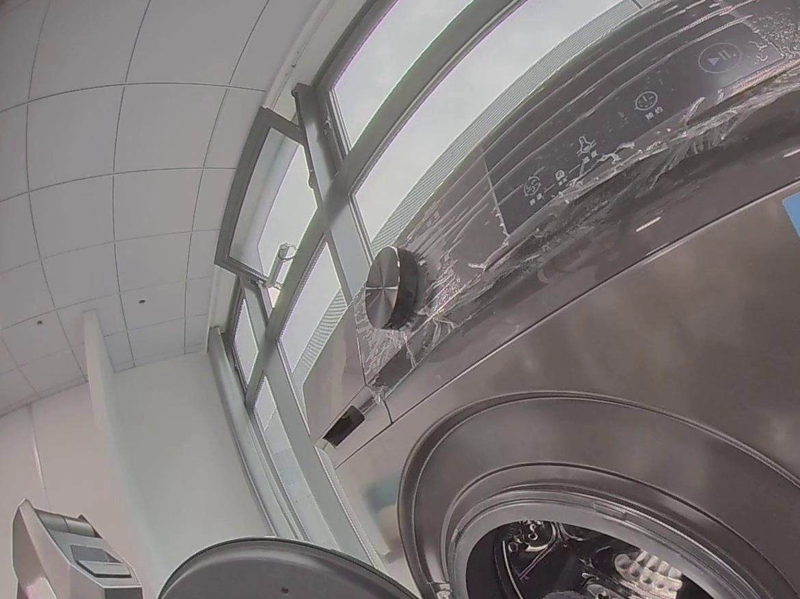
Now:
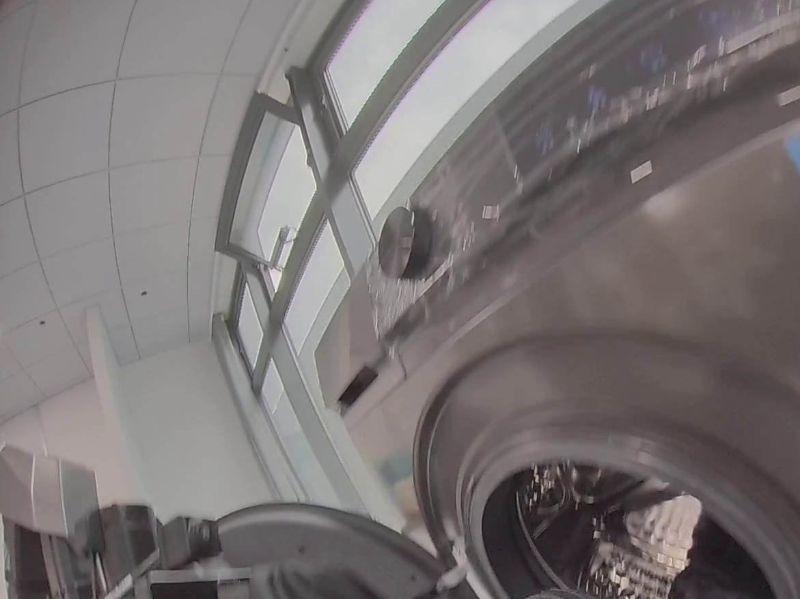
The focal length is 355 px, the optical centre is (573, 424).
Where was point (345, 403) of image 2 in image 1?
[331, 442]
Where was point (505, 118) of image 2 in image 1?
[494, 163]
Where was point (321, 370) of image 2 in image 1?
[310, 401]
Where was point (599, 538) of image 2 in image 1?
[588, 578]
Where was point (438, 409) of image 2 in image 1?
[422, 459]
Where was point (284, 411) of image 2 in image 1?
[275, 429]
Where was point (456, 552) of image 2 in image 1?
[441, 597]
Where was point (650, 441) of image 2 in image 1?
[633, 510]
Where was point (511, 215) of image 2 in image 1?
[498, 268]
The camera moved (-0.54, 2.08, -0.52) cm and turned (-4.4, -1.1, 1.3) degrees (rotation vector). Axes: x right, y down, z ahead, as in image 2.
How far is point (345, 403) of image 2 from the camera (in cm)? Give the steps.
Match in image 1: (331, 442)
Lens distortion: too large to triangulate
Depth by eye ≈ 37.4 cm
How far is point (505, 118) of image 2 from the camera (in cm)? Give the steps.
Match in image 1: (494, 163)
Lens distortion: too large to triangulate
Depth by eye ≈ 16.1 cm
